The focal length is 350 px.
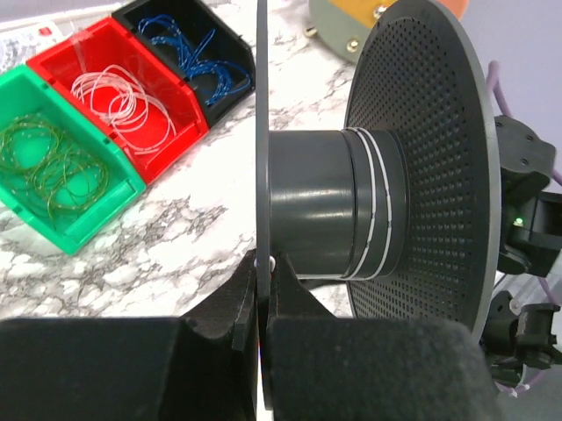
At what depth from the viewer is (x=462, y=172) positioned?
0.390 ft

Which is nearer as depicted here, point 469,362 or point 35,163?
point 469,362

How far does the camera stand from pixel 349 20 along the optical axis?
0.572m

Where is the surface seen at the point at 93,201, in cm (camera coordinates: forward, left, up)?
(43.2, 24.1, 1.7)

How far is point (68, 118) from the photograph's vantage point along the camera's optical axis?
39.4 cm

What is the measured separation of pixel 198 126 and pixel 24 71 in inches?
7.85

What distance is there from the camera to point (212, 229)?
0.489 metres

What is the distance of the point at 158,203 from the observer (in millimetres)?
471

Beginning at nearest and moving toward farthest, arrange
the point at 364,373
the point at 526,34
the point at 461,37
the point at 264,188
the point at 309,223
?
the point at 364,373 → the point at 264,188 → the point at 461,37 → the point at 309,223 → the point at 526,34

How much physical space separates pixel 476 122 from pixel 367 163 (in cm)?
5.2

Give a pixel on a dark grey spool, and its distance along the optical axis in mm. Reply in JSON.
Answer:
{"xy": [316, 202], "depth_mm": 150}

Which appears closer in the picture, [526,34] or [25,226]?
[25,226]

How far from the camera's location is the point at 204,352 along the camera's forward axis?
0.144ft

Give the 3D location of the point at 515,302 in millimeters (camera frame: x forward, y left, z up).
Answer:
(657, -446, -169)

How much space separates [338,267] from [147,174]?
1.128 ft

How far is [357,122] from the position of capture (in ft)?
0.714

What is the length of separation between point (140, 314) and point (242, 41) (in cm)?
40.2

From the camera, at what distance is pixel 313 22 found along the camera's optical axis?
60.1cm

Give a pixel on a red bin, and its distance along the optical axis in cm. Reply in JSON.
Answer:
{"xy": [53, 66], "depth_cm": 40.2}

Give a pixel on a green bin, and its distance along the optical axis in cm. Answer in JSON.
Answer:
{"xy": [79, 219], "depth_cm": 38.9}

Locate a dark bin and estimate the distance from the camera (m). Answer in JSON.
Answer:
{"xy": [145, 13], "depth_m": 0.467}
